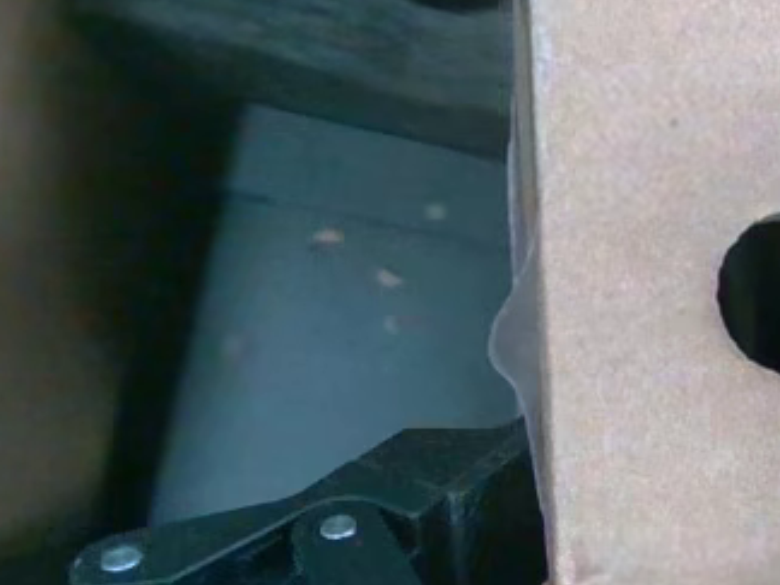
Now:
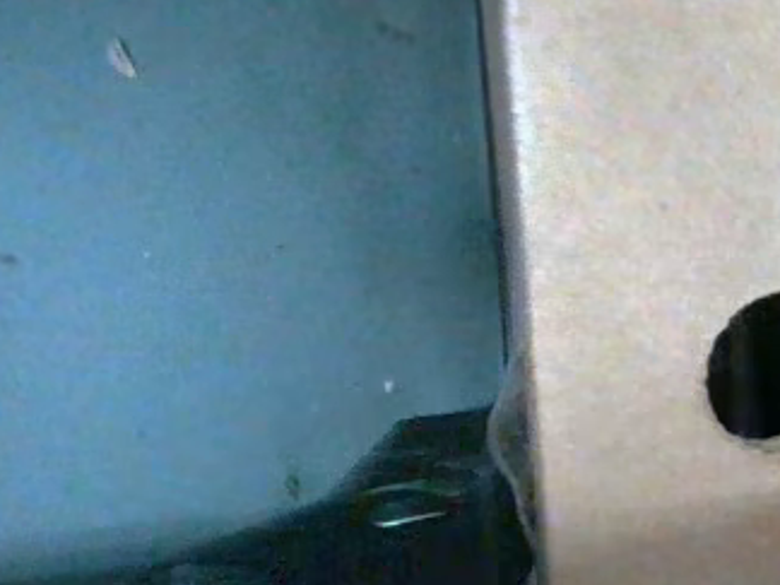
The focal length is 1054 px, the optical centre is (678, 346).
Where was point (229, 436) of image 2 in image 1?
hidden
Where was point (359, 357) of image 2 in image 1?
hidden
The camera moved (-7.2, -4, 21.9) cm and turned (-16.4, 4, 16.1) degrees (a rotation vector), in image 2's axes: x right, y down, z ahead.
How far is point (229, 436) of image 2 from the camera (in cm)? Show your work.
Same point in image 1: hidden, so can't triangulate
Estimated depth ≈ 26.9 cm
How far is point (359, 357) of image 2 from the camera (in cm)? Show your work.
Same point in image 1: hidden, so can't triangulate
Estimated depth ≈ 27.4 cm
